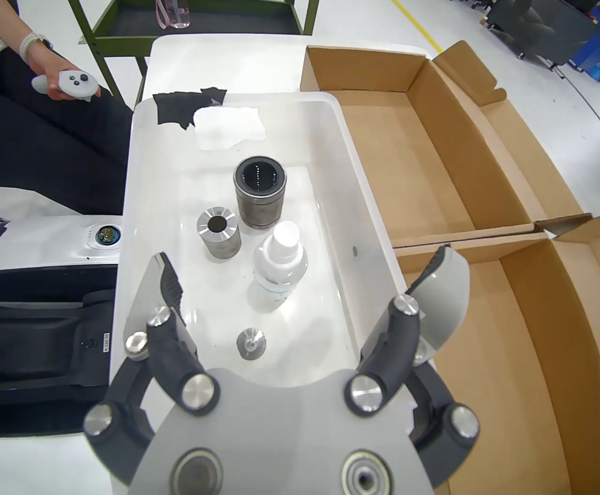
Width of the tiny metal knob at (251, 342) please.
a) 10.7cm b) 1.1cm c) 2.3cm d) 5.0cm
c
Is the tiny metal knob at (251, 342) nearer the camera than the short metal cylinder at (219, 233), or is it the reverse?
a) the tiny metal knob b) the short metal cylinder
a
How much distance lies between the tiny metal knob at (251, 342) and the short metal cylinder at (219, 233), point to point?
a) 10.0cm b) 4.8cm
a
